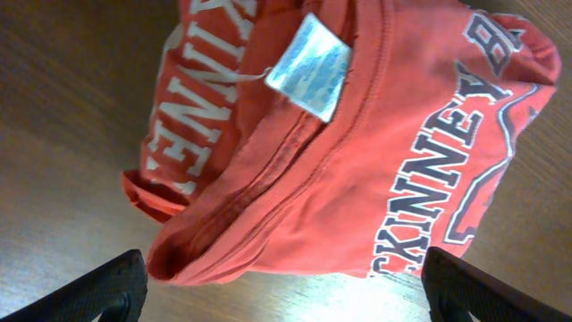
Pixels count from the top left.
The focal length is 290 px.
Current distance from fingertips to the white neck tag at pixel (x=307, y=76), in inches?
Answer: 3.0 inches
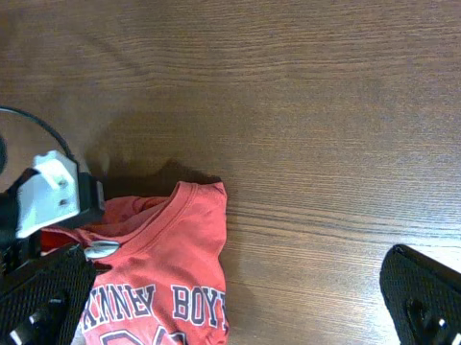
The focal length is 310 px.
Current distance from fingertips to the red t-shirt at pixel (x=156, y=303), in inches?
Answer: 11.4 inches
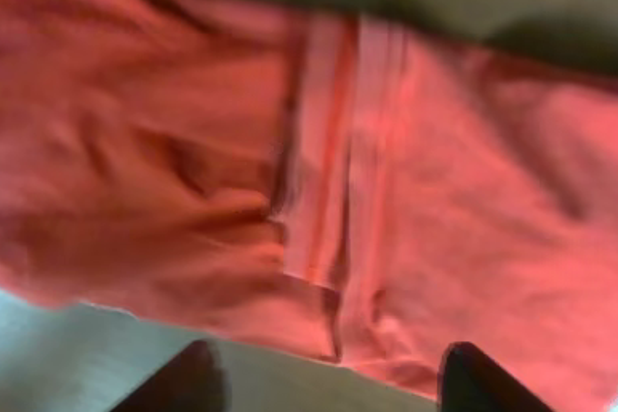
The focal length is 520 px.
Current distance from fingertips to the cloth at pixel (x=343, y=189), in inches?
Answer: 5.4 inches
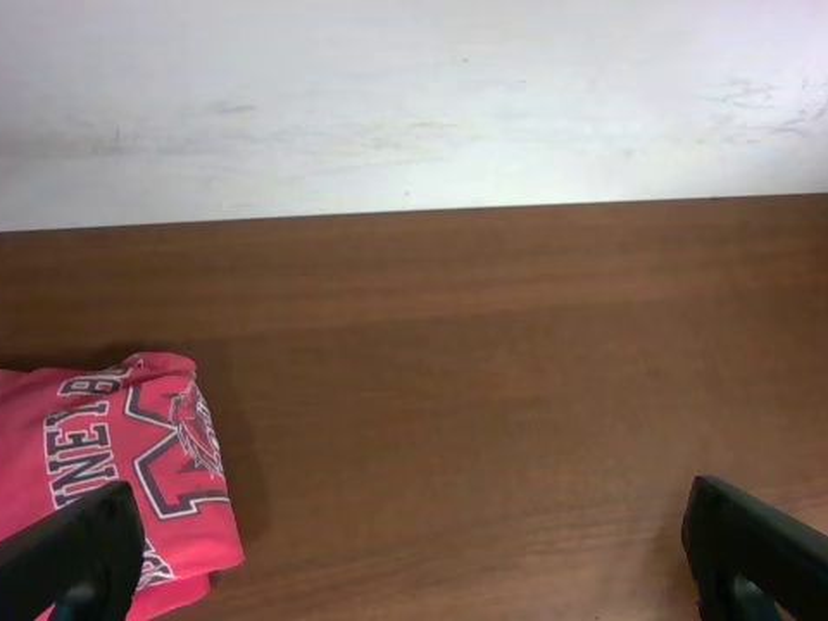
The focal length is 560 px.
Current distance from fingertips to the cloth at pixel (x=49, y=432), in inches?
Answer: 17.7 inches
